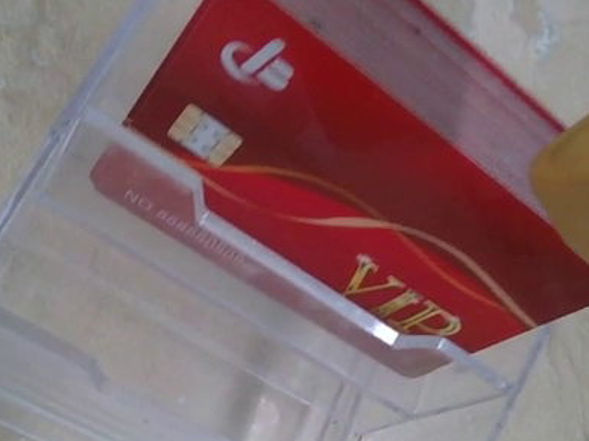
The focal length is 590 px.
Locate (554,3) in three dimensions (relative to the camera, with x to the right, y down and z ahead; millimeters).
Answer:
(101, -84, 244)

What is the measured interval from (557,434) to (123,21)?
194 millimetres

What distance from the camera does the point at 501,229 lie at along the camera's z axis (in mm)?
102

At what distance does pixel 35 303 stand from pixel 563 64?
0.21 metres

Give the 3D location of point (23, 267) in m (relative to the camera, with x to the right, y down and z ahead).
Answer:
(-0.063, 0.011, 0.133)

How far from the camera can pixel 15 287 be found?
5.17 inches

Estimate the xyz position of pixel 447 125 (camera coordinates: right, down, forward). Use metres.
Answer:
(0.023, -0.014, 0.093)

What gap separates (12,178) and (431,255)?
0.10m

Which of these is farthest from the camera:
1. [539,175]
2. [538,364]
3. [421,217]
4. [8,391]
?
[538,364]

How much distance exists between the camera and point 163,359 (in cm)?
14.5

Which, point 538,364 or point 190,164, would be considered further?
point 538,364

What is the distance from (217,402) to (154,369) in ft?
0.06

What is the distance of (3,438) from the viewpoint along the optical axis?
124 millimetres

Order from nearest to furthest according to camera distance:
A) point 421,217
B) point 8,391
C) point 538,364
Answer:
1. point 421,217
2. point 8,391
3. point 538,364

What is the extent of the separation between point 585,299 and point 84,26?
131 mm

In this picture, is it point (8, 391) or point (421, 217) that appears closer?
point (421, 217)

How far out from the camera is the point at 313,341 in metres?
0.17

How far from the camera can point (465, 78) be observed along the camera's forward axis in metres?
0.10

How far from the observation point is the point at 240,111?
0.10 metres

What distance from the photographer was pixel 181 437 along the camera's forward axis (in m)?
0.14

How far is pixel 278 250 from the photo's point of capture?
11.6 centimetres

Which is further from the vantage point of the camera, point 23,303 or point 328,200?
point 23,303

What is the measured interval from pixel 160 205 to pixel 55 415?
0.06 m
